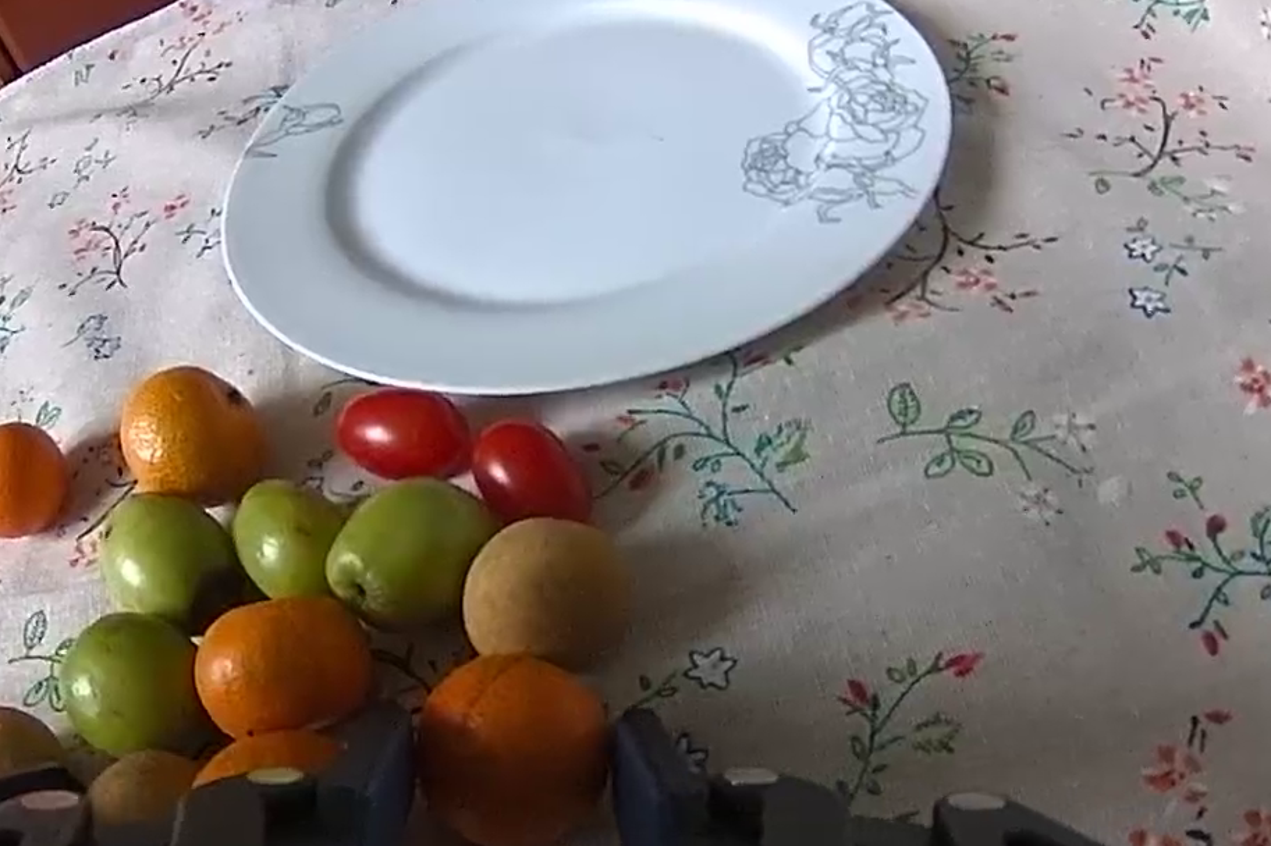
**Question:** Estimate the true distance between the tan round fruit @ (x=550, y=585) and the white plate @ (x=596, y=164). Round it.
**Answer:** 6 inches.

**Question:** Does the green fruit @ (x=411, y=540) fit in 2 inches of space side to side? Write 1 for yes and 0 for no.
**Answer:** 1

